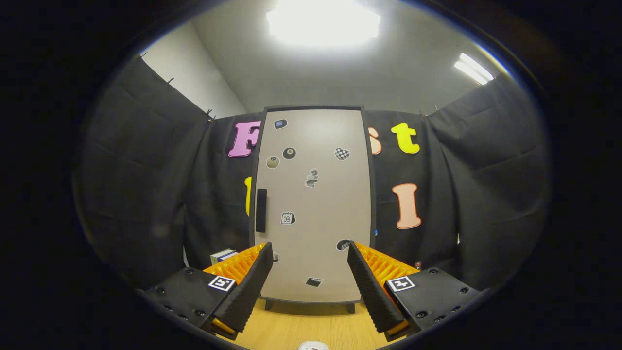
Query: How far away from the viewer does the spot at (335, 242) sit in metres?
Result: 0.427
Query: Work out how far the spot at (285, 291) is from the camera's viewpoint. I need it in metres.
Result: 0.408
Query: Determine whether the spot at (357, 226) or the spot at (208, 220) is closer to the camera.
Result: spot at (357, 226)
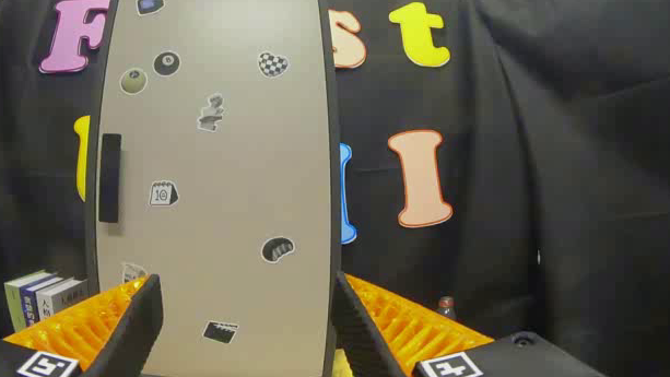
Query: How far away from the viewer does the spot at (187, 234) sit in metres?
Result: 0.478
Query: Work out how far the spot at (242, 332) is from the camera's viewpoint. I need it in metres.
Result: 0.505
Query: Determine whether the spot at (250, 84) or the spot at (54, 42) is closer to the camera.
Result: spot at (250, 84)
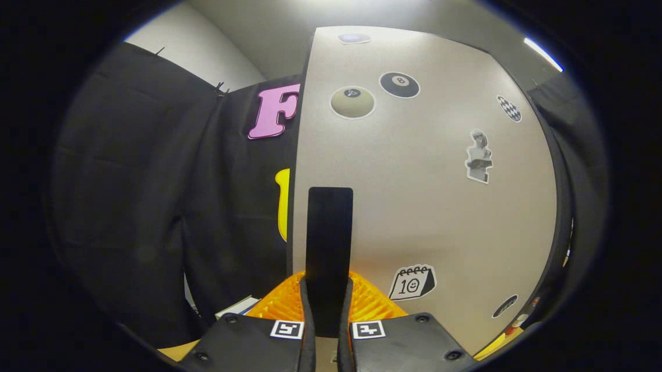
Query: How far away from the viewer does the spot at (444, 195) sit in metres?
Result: 0.150
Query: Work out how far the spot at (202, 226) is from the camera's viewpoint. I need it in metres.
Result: 0.601
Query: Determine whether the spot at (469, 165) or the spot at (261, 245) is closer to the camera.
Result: spot at (469, 165)
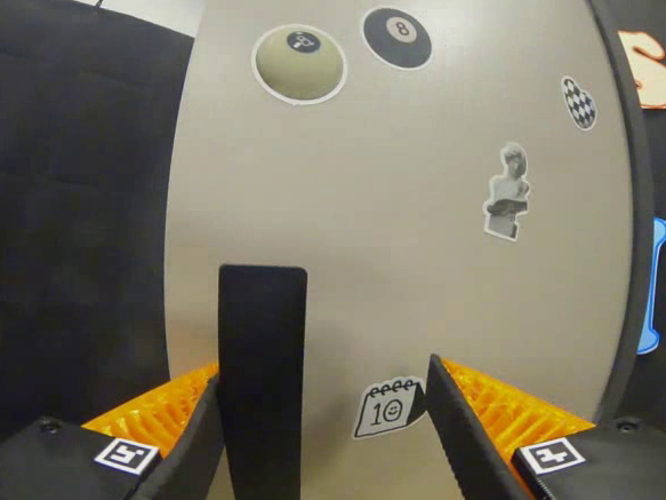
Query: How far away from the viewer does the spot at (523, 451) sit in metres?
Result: 0.071
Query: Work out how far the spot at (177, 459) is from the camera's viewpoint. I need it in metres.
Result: 0.075
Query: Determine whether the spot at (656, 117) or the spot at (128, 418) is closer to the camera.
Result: spot at (128, 418)
